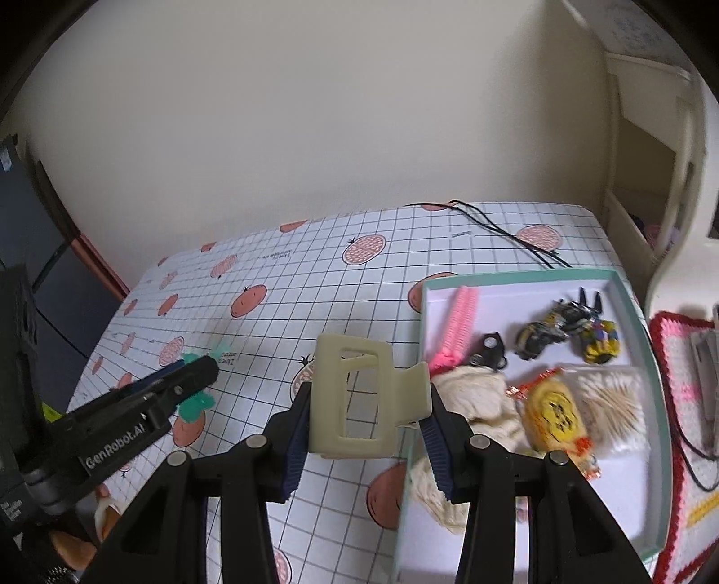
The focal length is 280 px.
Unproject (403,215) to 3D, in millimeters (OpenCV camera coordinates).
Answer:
(63, -153, 415)

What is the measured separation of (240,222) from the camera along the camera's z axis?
0.553 meters

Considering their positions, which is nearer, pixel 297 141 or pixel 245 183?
pixel 297 141

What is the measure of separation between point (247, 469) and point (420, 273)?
29.3cm

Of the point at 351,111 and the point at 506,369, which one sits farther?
the point at 351,111

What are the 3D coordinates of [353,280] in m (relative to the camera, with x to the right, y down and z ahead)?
(-0.013, -0.042, 0.351)

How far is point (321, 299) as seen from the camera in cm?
34.5

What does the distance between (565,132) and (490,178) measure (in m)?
0.175

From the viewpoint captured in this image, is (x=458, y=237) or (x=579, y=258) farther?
(x=458, y=237)

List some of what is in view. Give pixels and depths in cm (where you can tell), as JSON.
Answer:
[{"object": "yellow wrapped snack", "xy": [557, 415], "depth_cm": 15.3}, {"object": "teal-rimmed tray", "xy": [628, 297]}, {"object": "gridded tablecloth", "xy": [288, 287], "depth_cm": 38.6}, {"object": "black cable", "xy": [503, 233]}, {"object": "crocheted mat", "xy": [674, 341]}]

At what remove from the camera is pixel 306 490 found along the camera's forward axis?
0.634 ft

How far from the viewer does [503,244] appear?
310 mm

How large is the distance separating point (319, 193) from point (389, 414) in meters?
0.459

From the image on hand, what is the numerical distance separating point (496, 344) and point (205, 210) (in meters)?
0.642

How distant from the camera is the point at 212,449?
24.3 cm

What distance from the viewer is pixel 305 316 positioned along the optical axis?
0.334 meters

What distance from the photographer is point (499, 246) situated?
31.0 centimetres

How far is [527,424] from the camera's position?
16.8 centimetres
